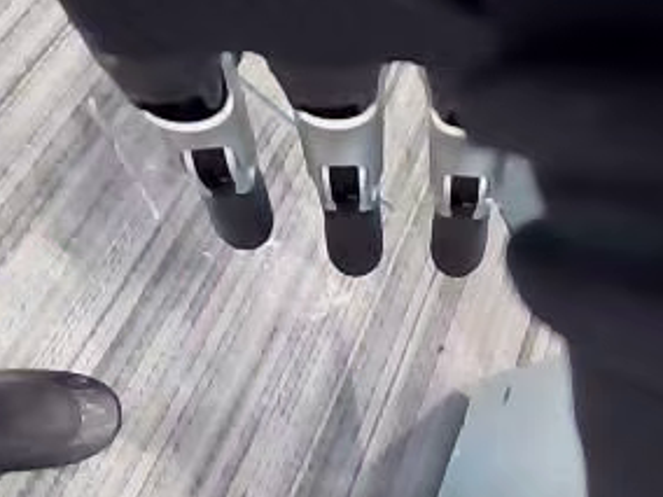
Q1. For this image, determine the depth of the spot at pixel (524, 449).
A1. 55.5 centimeters

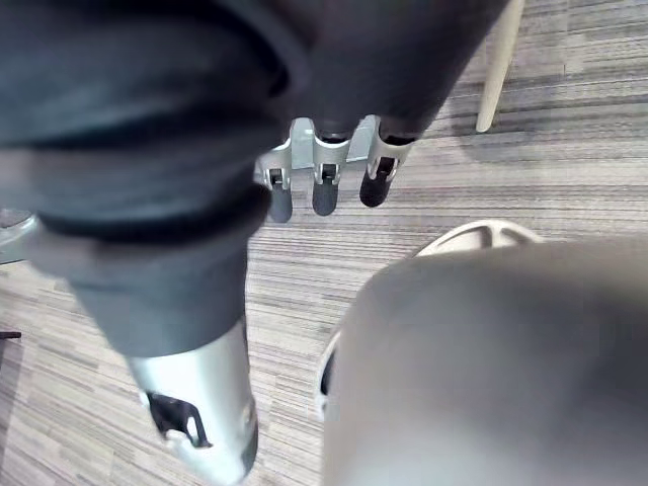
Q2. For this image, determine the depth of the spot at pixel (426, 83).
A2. 6.2 centimeters

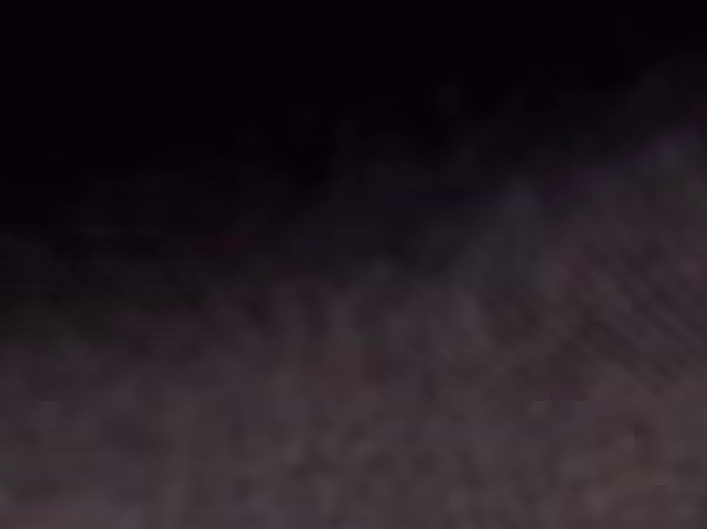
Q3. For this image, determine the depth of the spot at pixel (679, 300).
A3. 5.6 centimeters

